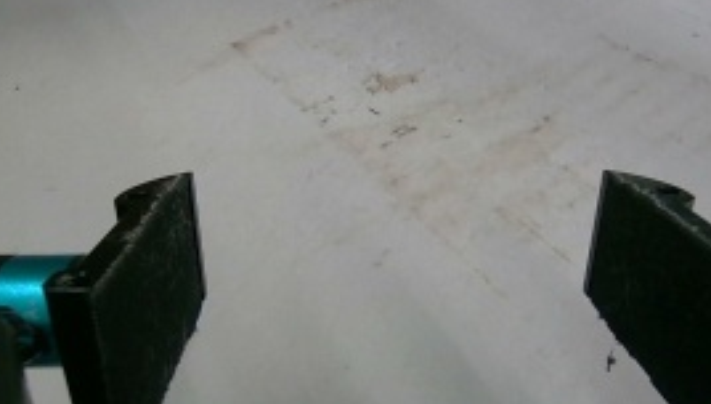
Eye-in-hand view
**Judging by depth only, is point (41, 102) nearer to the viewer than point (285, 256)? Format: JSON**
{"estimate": false}

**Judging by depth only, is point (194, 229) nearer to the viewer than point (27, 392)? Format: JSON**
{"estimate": false}

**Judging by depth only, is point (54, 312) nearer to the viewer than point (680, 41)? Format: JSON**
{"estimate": true}

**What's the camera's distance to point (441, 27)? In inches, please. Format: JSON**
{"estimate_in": 10.1}

